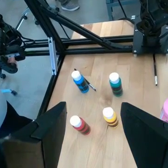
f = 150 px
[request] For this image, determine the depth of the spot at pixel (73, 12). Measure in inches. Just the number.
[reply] 89.7
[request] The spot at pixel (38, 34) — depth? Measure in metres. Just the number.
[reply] 2.318
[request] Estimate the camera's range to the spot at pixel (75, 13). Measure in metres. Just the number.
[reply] 2.251
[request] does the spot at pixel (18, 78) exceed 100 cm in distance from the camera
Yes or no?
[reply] Yes.
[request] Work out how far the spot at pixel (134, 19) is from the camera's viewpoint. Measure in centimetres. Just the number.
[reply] 63.8
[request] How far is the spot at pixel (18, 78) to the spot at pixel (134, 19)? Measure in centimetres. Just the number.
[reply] 168.3
